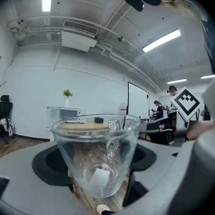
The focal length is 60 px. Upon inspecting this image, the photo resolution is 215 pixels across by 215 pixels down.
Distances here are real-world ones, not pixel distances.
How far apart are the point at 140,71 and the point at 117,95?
156.8 centimetres

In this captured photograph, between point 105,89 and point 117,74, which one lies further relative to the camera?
point 117,74

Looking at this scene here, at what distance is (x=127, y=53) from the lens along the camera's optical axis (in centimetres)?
214.4

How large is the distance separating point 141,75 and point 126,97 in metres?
1.456

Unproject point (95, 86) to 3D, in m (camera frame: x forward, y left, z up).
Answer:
(1.992, 0.382, 0.688)

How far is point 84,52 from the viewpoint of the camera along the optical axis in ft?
5.830

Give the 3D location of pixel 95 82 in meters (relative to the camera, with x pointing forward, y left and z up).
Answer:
(1.990, 0.396, 0.821)

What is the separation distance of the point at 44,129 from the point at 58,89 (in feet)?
3.903

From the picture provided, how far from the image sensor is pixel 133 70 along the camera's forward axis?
8.312 feet

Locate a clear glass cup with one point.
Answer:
[97,153]

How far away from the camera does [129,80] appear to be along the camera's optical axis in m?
2.979

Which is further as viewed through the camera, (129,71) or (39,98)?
(129,71)

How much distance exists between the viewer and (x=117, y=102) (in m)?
2.483

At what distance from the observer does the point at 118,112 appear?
247.2cm

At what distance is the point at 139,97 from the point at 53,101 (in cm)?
240.8

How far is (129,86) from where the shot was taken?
149.7cm

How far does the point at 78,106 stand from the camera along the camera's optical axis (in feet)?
5.531

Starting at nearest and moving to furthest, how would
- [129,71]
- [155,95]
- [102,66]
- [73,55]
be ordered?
[73,55] → [102,66] → [129,71] → [155,95]
